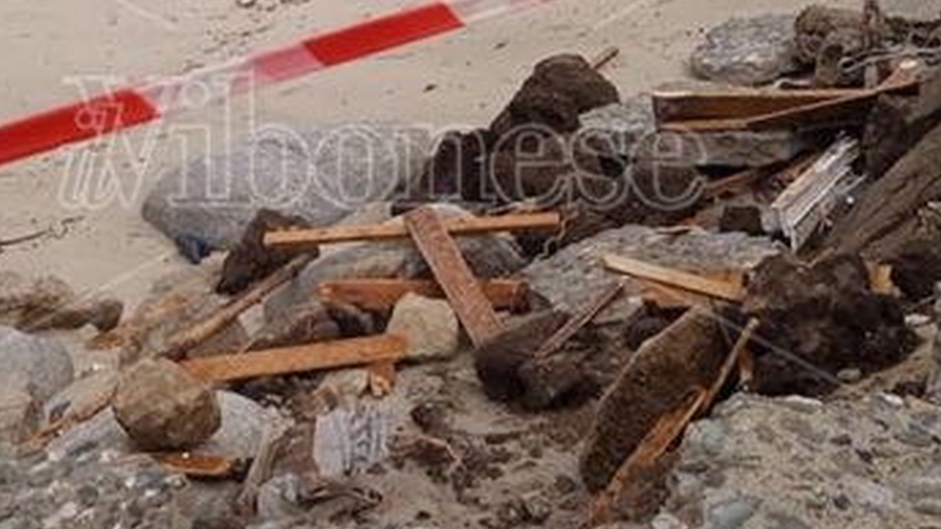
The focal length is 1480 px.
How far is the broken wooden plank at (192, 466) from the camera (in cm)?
367.2
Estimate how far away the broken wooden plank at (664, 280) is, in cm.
403.3
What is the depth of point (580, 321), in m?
3.990
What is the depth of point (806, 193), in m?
4.609
